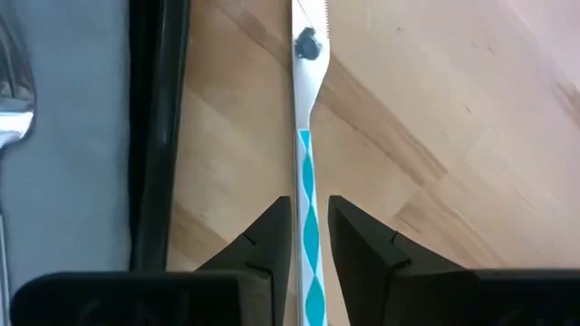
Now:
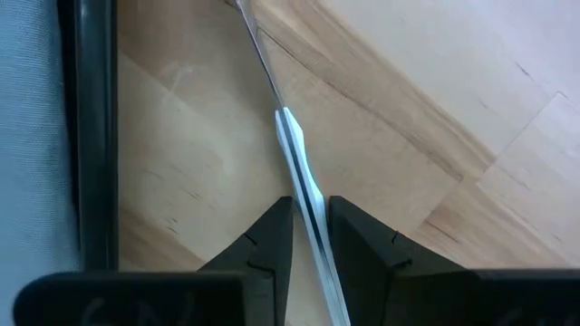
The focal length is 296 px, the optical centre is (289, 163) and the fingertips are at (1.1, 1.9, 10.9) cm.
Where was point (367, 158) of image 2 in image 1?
[356, 166]
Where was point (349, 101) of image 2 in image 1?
[345, 124]
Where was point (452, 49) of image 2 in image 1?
[422, 91]
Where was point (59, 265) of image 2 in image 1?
[113, 251]
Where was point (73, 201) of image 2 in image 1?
[131, 189]
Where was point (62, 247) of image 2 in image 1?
[116, 237]
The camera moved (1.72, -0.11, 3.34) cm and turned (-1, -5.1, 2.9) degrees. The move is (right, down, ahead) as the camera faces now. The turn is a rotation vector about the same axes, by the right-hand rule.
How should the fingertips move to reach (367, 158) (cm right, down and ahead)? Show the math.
Match in image 1: (356, 166)
Lens distortion: small
Corrected for the turn = (356, 166) rotated by (1, 5.1, -2.9) degrees = (384, 157)
Shift in x = 384 − 367 = 17 px
Pixels from centre = 384 − 289 = 95 px
Depth = (focal length × move right − pixels from centre × move ahead) ÷ shift = (296 × 1.72 − 95 × 3.34) ÷ 17 = (509.12 − 317.3) ÷ 17 = 191.82 ÷ 17 = 11.3 cm
Right of the camera = (x − centre x) × depth ÷ focal length = (367 − 289) × 11.3 ÷ 296 = 3.0 cm
Down from the camera = (y − centre y) × depth ÷ focal length = (158 − 163) × 11.3 ÷ 296 = -0.2 cm
Offset = (right, down, depth) − fingertips = (3.0, -0.2, 11.3) − (1.1, 1.9, 10.9) = (1.9, -2.1, 0.4) cm
Would the fingertips close on that exact spot? maybe
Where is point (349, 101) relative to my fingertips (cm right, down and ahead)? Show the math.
Match in image 1: (345, 124)
Lens distortion: small
Corrected for the turn = (345, 124) rotated by (1, 5.1, -2.9) degrees = (371, 114)
Shift in x = 371 − 349 = 22 px
Pixels from centre = 371 − 289 = 82 px
Depth = (focal length × move right − pixels from centre × move ahead) ÷ shift = (296 × 1.72 − 82 × 3.34) ÷ 22 = (509.12 − 273.88) ÷ 22 = 235.24 ÷ 22 = 10.7 cm
Right of the camera = (x − centre x) × depth ÷ focal length = (349 − 289) × 10.7 ÷ 296 = 2.2 cm
Down from the camera = (y − centre y) × depth ÷ focal length = (101 − 163) × 10.7 ÷ 296 = -2.2 cm
Offset = (right, down, depth) − fingertips = (2.2, -2.2, 10.7) − (1.1, 1.9, 10.9) = (1.1, -4.1, -0.2) cm
Would the fingertips close on that exact spot? no
